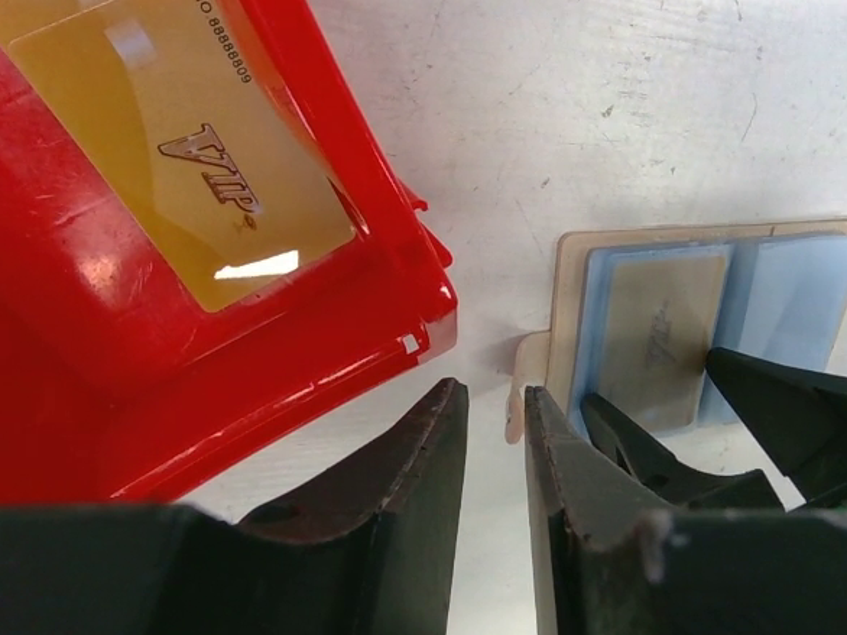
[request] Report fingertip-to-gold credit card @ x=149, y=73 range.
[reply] ~12.7 centimeters.
